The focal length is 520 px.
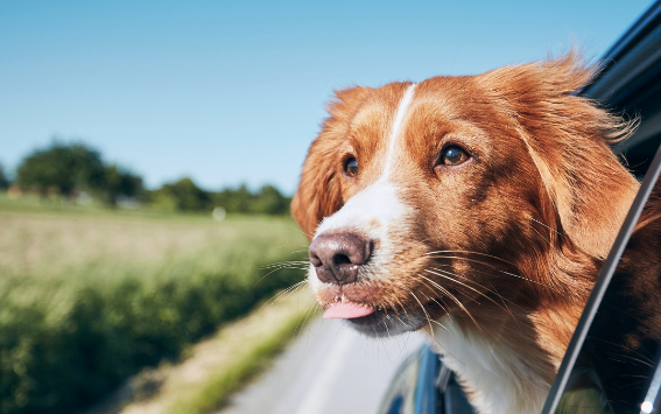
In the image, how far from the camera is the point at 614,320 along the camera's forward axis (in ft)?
2.70

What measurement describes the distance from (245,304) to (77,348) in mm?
6219

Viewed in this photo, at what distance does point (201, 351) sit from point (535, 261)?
770 cm

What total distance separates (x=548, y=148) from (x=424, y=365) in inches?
42.5

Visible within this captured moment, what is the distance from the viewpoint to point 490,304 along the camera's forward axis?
1774mm

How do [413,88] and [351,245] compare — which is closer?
[351,245]

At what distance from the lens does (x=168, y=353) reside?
8.09 metres

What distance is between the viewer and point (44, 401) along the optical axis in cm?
519

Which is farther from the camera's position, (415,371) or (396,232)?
(415,371)

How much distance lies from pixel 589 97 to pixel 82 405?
6250mm

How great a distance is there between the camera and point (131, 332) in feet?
24.0

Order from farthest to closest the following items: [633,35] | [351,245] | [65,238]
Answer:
1. [65,238]
2. [633,35]
3. [351,245]

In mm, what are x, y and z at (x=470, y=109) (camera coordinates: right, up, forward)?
(523, 365, 2018)

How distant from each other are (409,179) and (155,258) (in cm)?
1049

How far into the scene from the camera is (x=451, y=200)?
6.11 ft

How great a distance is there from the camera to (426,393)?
2.05 metres

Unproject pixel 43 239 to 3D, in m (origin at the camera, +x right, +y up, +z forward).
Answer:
(-18.04, -2.05, 31.80)

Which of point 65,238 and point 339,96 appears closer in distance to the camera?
point 339,96

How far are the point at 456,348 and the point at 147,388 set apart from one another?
19.2ft

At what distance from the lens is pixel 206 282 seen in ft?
34.3

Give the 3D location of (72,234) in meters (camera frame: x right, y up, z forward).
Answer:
(-18.17, -1.97, 35.78)

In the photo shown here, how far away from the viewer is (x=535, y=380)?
164 centimetres

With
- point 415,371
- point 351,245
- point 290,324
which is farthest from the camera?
point 290,324
